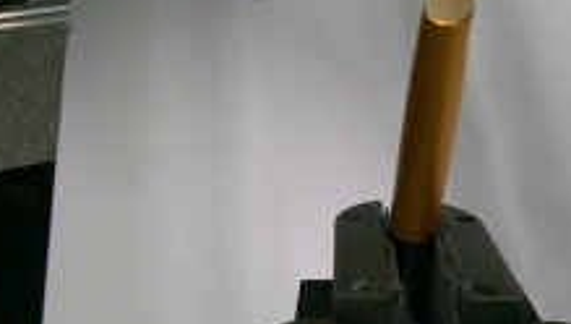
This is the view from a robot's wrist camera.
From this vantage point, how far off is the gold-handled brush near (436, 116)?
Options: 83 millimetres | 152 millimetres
83 millimetres

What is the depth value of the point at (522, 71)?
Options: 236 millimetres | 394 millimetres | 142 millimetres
236 millimetres

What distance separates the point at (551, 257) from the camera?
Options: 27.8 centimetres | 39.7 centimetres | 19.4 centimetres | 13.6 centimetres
19.4 centimetres

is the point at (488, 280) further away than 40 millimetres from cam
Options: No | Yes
Yes

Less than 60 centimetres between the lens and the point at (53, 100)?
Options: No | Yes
No

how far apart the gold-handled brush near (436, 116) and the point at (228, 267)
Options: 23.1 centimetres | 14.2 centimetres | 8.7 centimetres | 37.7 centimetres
14.2 centimetres

